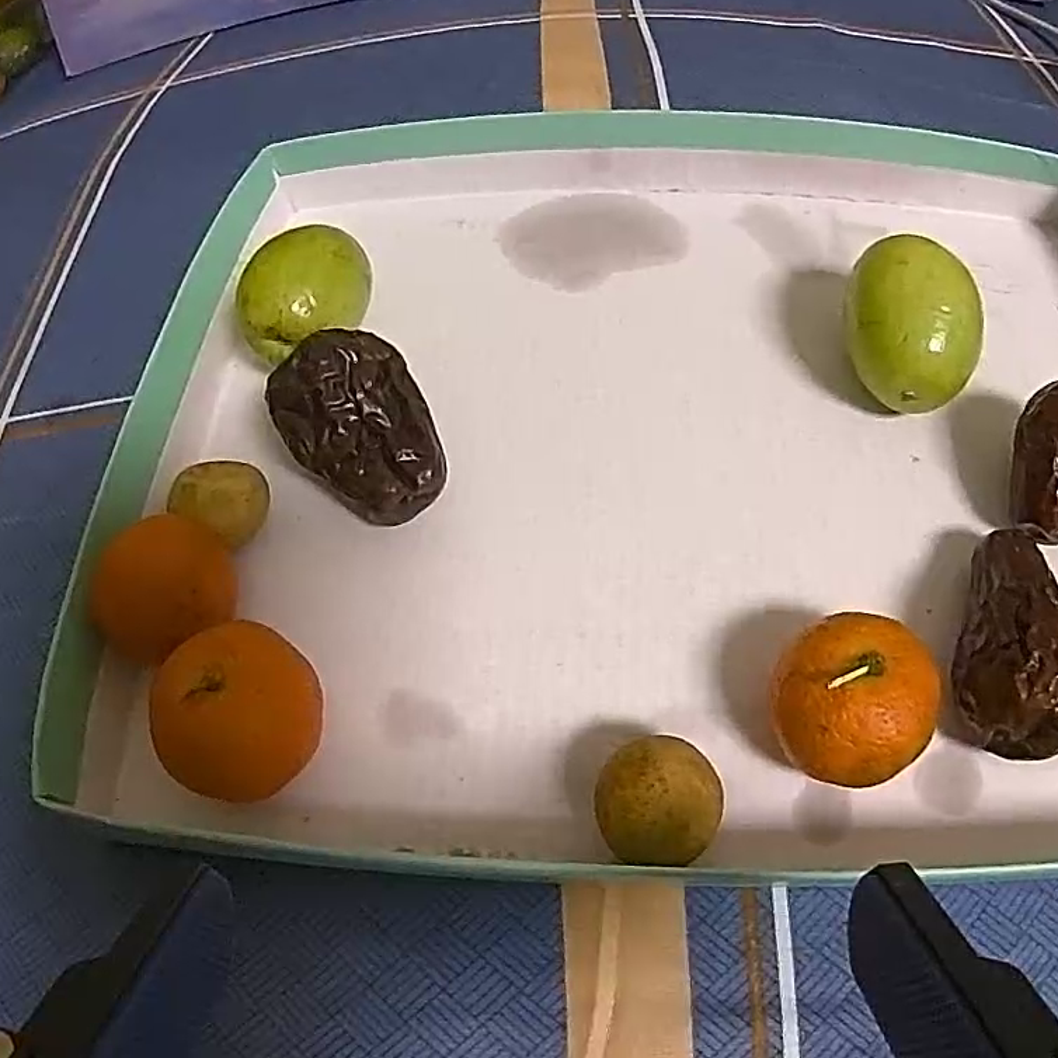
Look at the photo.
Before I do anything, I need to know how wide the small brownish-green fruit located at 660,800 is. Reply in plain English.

To fit around the small brownish-green fruit located at 660,800, the fingers should spread 25 millimetres.

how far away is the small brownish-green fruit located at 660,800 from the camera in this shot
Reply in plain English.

Measured from the camera, the small brownish-green fruit located at 660,800 is 158 millimetres away.

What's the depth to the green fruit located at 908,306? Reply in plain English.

The distance from the camera to the green fruit located at 908,306 is 189 millimetres.

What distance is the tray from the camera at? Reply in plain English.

The tray appears at a camera distance of 242 millimetres.

